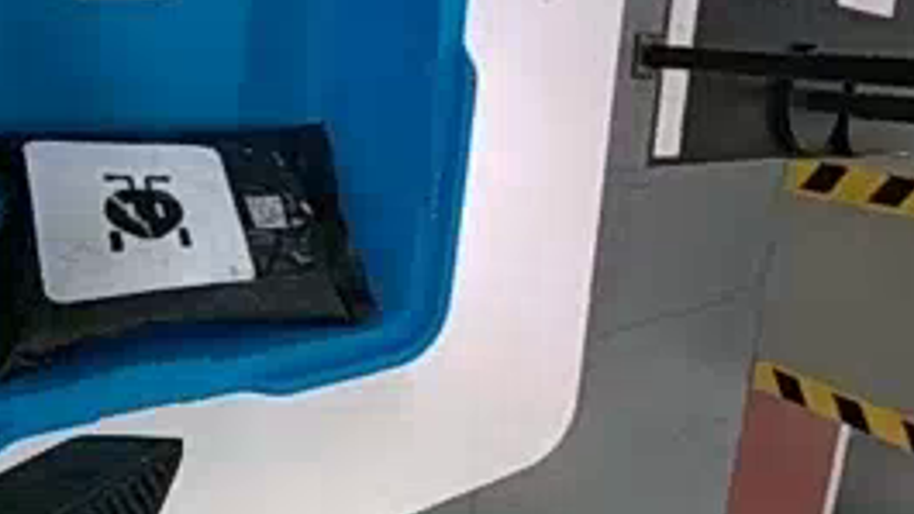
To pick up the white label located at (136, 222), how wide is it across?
Maybe 6.3 cm.
